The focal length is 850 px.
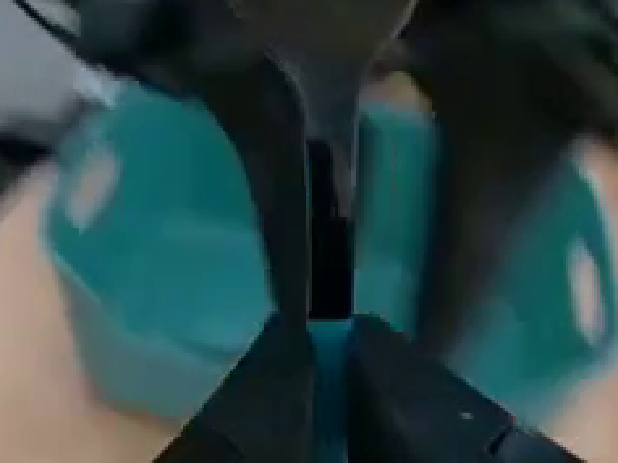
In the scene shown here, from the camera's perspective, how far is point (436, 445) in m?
0.073

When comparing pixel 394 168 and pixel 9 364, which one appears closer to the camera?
pixel 9 364

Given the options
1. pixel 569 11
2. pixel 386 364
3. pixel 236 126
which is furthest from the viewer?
pixel 236 126

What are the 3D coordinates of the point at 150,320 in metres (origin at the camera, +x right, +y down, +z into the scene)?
(-0.068, 0.038, 0.363)

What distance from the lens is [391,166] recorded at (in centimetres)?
38.5

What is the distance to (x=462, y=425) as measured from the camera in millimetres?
76

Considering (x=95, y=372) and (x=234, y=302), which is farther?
(x=234, y=302)

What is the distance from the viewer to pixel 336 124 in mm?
105

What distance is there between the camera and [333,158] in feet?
0.348

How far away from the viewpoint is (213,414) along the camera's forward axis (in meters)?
0.076

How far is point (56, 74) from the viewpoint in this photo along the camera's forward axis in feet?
6.750

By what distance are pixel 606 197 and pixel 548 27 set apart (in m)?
0.359

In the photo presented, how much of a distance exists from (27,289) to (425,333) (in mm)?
247

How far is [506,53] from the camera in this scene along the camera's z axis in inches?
6.29

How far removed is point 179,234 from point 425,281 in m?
0.242

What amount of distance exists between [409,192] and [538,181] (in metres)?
0.208

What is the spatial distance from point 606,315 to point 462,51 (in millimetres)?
189

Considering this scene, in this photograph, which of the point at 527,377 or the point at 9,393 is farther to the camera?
the point at 527,377

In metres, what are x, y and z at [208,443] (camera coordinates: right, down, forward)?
(-0.008, 0.017, 0.070)

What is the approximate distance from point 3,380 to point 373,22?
0.275 meters

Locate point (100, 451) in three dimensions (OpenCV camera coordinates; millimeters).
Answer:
(-77, 81, 312)

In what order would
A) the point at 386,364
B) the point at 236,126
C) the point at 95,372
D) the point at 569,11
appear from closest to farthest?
the point at 386,364 → the point at 569,11 → the point at 236,126 → the point at 95,372

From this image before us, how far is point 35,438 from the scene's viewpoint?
31.3 centimetres
